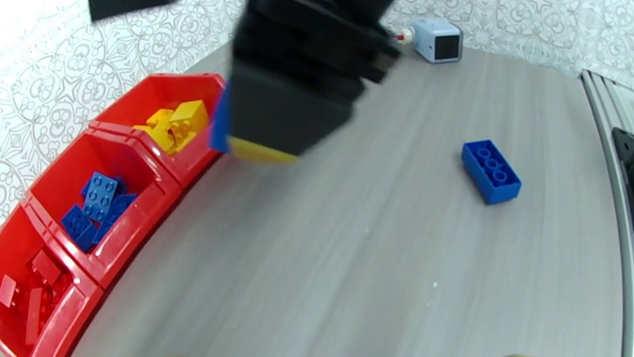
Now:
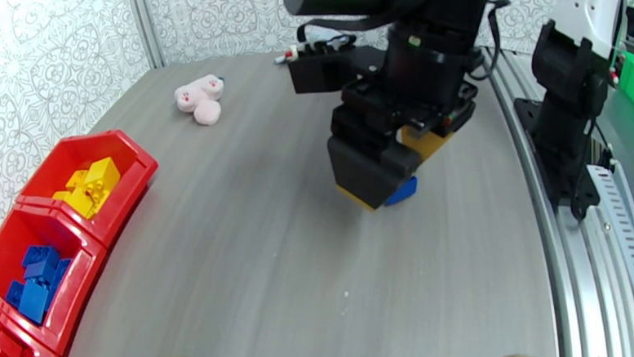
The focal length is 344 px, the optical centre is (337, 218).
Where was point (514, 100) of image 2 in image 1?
[612, 128]
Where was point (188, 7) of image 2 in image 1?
out of view
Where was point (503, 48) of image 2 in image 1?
[605, 76]
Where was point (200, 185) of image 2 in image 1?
hidden
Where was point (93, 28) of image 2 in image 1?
out of view
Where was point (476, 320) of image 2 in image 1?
[554, 337]
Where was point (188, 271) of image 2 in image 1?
[269, 229]
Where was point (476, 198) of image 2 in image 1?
[571, 215]
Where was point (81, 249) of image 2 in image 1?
[153, 184]
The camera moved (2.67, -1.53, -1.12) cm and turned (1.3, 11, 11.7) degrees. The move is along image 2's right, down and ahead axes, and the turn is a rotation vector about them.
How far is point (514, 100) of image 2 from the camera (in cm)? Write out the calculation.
In image 1: (612, 128)
Lens distortion: too large to triangulate
Estimated depth ≈ 41.2 cm
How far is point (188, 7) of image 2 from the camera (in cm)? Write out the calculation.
In image 1: out of view, so can't triangulate
Estimated depth ≈ 57.5 cm
